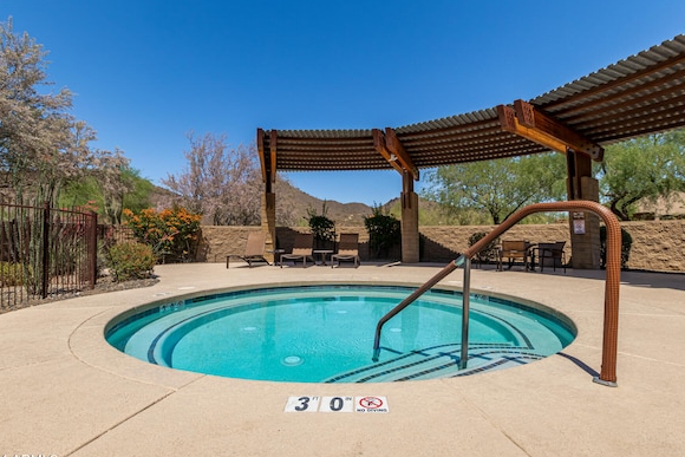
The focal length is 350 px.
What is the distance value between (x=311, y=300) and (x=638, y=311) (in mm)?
5160

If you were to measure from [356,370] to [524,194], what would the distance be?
60.6 feet

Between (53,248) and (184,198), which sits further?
(184,198)

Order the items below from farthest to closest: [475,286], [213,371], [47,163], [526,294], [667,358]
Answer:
[47,163], [475,286], [526,294], [213,371], [667,358]

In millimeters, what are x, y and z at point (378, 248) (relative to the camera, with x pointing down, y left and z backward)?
(778, -1410, -13481)

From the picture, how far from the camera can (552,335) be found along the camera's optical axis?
13.7ft

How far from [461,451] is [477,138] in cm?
987

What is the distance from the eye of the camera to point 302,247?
11864mm

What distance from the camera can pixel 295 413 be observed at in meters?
1.87

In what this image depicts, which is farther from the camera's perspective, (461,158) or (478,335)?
(461,158)

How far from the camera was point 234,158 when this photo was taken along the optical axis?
22508 millimetres

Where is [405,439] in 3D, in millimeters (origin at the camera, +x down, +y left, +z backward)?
(983, -295, -1606)

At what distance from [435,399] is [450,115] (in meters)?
8.14

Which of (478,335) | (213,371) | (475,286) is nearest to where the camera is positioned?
(213,371)

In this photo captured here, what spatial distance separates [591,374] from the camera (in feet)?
7.70

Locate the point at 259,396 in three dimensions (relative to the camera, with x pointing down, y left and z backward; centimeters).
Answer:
(101, 50, -210)

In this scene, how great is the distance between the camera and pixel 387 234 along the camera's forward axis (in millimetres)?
13286

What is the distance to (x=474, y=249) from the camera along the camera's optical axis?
306 cm

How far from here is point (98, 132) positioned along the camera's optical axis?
14.7 metres

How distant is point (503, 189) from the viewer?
63.1ft

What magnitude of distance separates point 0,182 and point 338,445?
39.2 feet

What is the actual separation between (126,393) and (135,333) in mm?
2646

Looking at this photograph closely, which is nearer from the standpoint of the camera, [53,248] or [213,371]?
[213,371]
